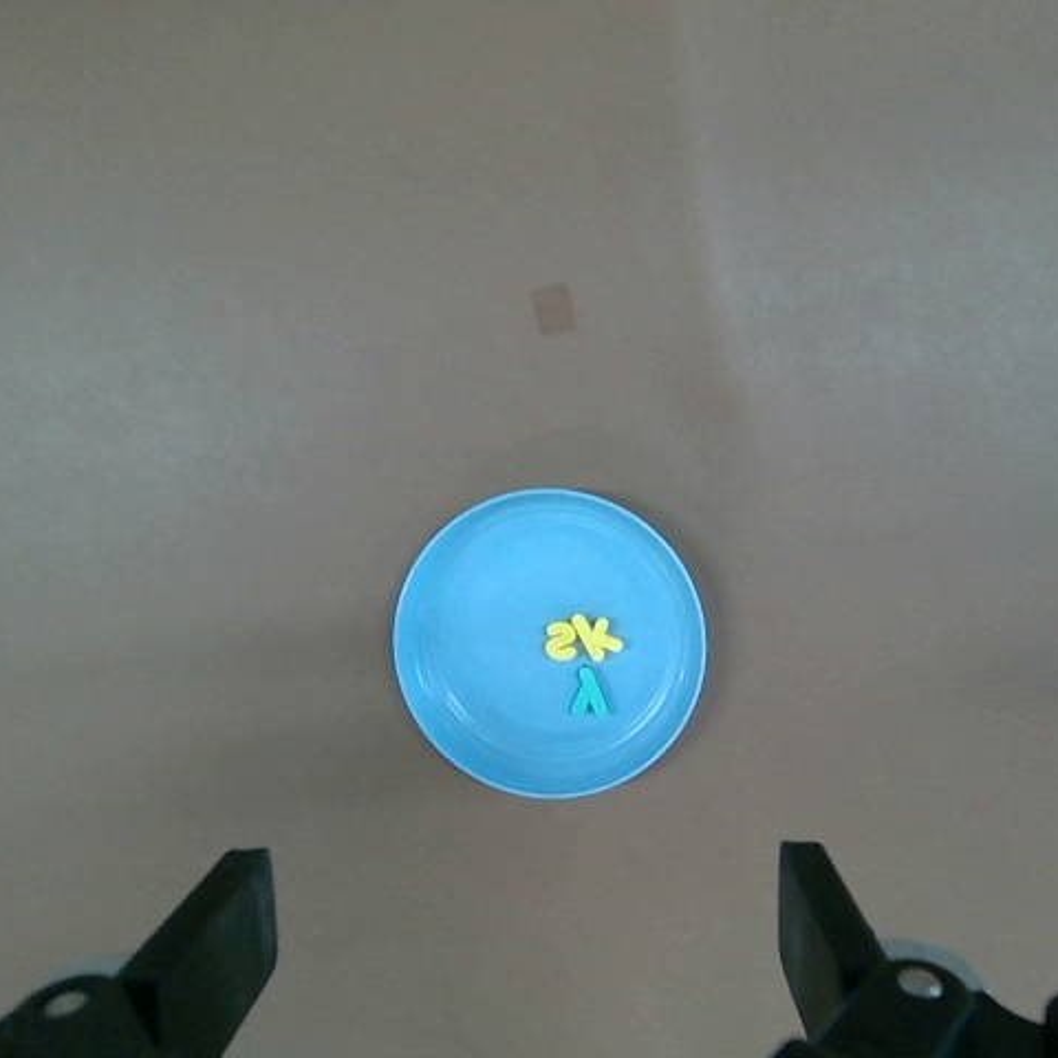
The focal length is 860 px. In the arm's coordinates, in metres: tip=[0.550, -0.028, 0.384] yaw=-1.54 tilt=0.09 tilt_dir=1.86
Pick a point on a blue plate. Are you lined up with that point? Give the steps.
Blue plate: at (549, 618)
Spot straight below the gripper: (621, 568)
Offset right in the picture: about -0.047 m
Offset up in the picture: about -0.032 m
Picture right, in the arm's axes = (cos(yaw), sin(yaw)) = (cos(-1.54), sin(-1.54)) = (0.031, -1.000)
Picture up, in the arm's axes = (-sin(yaw), cos(yaw)) = (1.000, 0.031)
Move = offset right * picture right + offset up * picture up = -0.047 * (0.031, -1.000) + (-0.032) * (1.000, 0.031) = (-0.033, 0.046) m
New position = tip + move = (0.550, -0.028) + (-0.033, 0.046) = (0.517, 0.018) m
Distance to move = sqrt((-0.033)^2 + 0.046^2) = 0.057 m
Lined up (within 0.02 m)? 0.057 >= 0.02, so no
